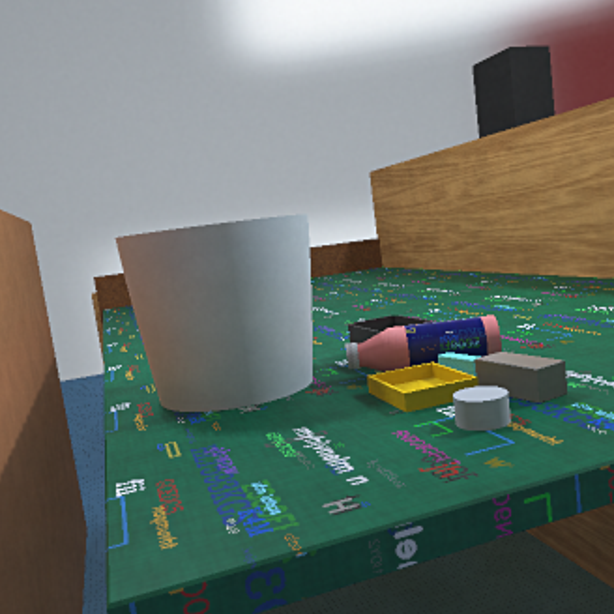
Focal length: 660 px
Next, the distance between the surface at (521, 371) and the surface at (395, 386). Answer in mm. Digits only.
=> 143
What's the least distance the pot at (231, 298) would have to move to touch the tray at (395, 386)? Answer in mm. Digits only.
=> 85
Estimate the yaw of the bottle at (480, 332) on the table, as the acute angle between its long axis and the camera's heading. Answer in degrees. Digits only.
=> 86
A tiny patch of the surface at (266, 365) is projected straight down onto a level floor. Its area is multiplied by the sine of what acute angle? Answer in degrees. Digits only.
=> 7
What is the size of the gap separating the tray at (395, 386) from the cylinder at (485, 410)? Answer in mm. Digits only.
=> 47
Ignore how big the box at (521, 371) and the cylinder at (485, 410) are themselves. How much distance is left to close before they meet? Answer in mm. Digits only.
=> 42
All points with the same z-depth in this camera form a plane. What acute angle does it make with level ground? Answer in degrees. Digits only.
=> 83
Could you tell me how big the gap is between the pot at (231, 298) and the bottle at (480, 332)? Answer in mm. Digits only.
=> 40
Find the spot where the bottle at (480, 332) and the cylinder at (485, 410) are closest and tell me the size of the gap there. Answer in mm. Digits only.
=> 154
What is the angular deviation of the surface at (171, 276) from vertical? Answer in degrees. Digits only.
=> 5
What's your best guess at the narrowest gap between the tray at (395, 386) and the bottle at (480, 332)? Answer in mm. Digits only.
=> 14
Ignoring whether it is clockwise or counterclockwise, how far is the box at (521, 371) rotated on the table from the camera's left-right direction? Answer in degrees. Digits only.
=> 62
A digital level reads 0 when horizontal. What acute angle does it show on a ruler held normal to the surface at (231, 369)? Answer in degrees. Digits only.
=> 7
